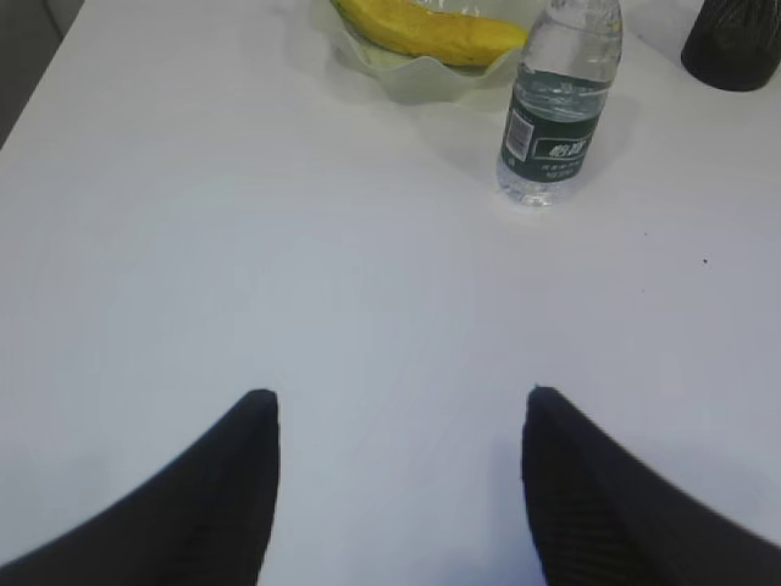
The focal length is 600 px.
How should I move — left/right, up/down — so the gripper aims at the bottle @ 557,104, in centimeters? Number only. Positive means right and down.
(9.9, -3.6)
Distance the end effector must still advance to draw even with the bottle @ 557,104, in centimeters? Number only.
28.6
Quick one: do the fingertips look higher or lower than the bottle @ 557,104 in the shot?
lower
